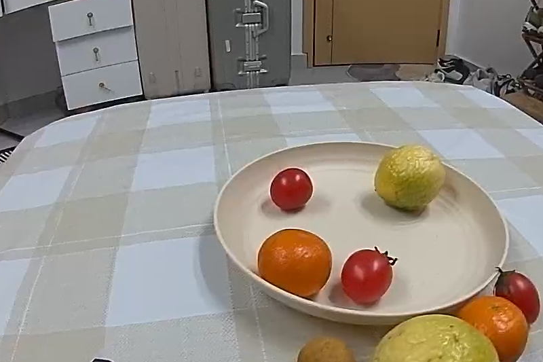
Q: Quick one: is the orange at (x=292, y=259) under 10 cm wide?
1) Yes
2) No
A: 1
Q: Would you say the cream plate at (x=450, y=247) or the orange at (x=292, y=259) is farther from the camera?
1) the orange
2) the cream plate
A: 2
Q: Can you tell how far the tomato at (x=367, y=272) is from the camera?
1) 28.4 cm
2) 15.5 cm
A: 1
